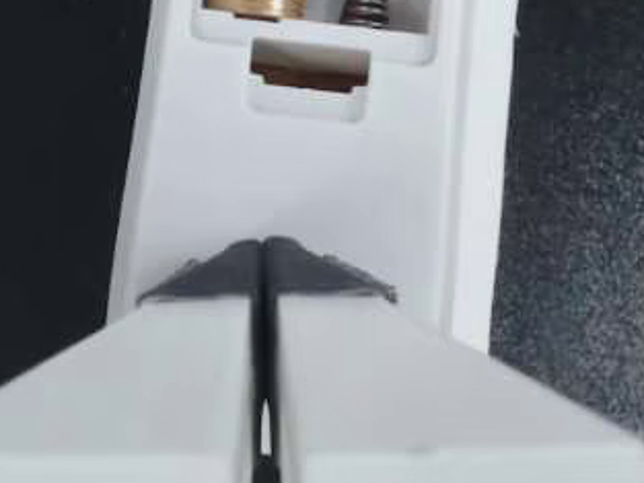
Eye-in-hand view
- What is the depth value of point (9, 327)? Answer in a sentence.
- The estimated depth of point (9, 327) from the camera is 19.4 cm.
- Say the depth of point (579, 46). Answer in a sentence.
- Judging by eye, point (579, 46) is 20.1 cm from the camera.
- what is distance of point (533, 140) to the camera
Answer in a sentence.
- Point (533, 140) lies at roughly 20.0 cm from the camera.
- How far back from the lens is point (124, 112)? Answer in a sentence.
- Point (124, 112) is at a depth of 19.7 cm.
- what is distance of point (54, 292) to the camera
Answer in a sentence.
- Looking through the camera, point (54, 292) is about 19.5 cm away.
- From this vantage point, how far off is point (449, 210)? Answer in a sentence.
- The range from the camera to point (449, 210) is 17.1 cm.
